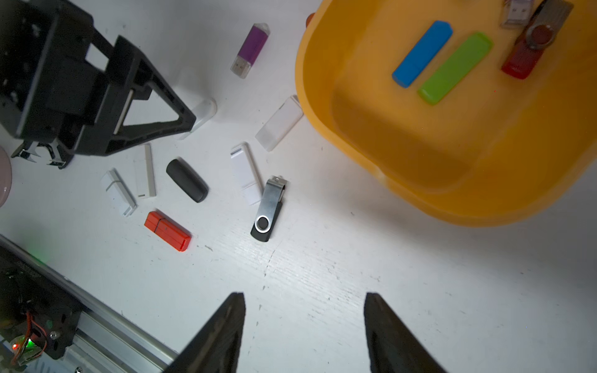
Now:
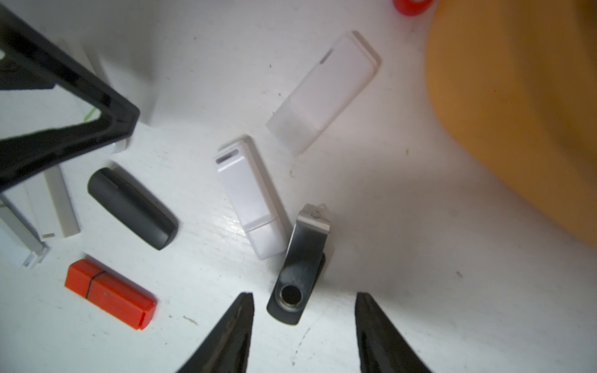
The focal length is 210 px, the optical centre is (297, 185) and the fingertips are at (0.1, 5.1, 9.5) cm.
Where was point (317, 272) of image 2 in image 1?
[276, 209]
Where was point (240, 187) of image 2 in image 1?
[241, 166]
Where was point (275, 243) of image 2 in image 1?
[256, 195]
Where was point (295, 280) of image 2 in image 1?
[265, 214]
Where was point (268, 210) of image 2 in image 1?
[254, 178]
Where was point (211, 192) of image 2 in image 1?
[226, 172]
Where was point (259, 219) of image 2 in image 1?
[249, 183]
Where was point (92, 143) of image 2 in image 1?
[173, 130]
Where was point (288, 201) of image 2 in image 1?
[264, 175]
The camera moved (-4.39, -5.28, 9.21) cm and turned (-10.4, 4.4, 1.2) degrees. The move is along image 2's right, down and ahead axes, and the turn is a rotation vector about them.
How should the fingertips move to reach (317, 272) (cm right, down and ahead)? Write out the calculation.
Match in image 1: (276, 209)
Lens distortion: small
With the camera's turn undone = (276, 209) rotated by (10.4, -4.4, -1.2) degrees = (260, 171)
Parallax in y = 171 - 272 = -101 px
Pixels from centre = 171 - 185 = -14 px
Depth = (focal length * move down - pixels from centre * move ahead) / parallax = (210 * (-5.28) - (-14) * 9.21) / (-101) = (-1108.8 - (-128.94)) / (-101) = -979.86 / (-101) = 9.7 cm
Right of the camera ≈ 0.9 cm
Down from the camera ≈ 3.7 cm
Offset = (right, down, depth) - fingertips = (0.9, 3.7, 9.7) - (0.1, 5.1, 9.5) = (0.8, -1.4, 0.2) cm
Would closing now pinch that exact spot? maybe
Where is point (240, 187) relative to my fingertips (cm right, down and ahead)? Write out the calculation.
Match in image 1: (241, 166)
Lens distortion: small
With the camera's turn undone = (241, 166) rotated by (10.4, -4.4, -1.2) degrees = (220, 127)
Parallax in y = 127 - 187 = -60 px
Pixels from centre = 127 - 185 = -58 px
Depth = (focal length * move down - pixels from centre * move ahead) / parallax = (210 * (-5.28) - (-58) * 9.21) / (-60) = (-1108.8 - (-534.18)) / (-60) = -574.62 / (-60) = 9.6 cm
Right of the camera = (x - centre x) * depth / focal length = (240 - 297) * 9.6 / 210 = -2.6 cm
Down from the camera = (y - centre y) * depth / focal length = (187 - 185) * 9.6 / 210 = 0.1 cm
Offset = (right, down, depth) - fingertips = (-2.6, 0.1, 9.6) - (0.1, 5.1, 9.5) = (-2.7, -5.0, 0.1) cm
Would closing now pinch that exact spot? no
